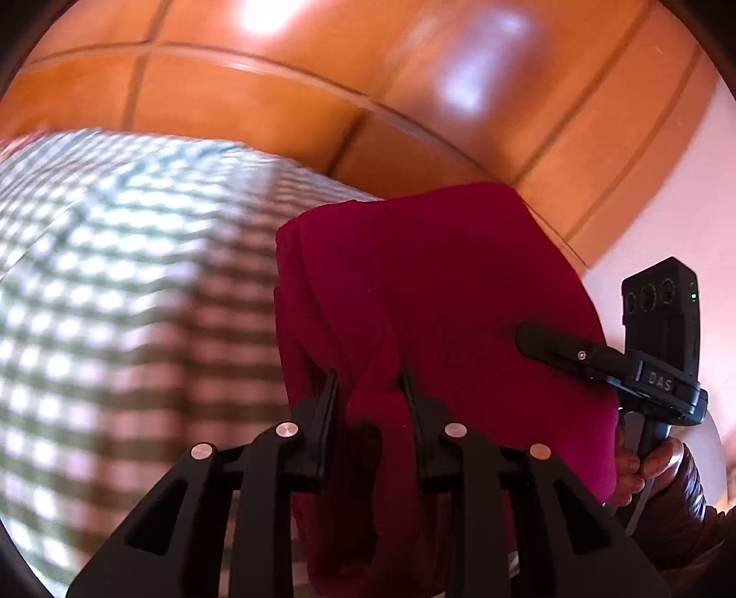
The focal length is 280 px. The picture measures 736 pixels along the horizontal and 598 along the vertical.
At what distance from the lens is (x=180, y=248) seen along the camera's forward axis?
0.19 meters

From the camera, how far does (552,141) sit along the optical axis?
0.47 metres

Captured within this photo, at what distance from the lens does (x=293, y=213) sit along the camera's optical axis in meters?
0.30

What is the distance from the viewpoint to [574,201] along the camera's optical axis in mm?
637

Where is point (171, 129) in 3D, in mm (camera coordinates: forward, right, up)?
(315, -326, 301)

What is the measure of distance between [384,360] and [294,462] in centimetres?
5.2

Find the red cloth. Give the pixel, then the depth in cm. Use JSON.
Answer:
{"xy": [441, 294], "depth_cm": 14.7}

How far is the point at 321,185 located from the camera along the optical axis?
0.40 meters

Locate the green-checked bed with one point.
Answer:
(115,285)

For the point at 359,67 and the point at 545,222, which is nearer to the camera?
the point at 359,67

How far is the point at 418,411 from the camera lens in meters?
0.08

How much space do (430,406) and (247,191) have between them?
30.0 cm

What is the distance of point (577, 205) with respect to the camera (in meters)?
0.65

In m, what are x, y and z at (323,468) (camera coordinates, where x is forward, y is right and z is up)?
(0.064, -0.011, -0.040)

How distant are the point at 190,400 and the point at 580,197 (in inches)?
38.11

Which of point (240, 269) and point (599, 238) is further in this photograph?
point (599, 238)

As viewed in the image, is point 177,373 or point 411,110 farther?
point 411,110

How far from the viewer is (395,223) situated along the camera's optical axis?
0.531 ft

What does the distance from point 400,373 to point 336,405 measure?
26 millimetres
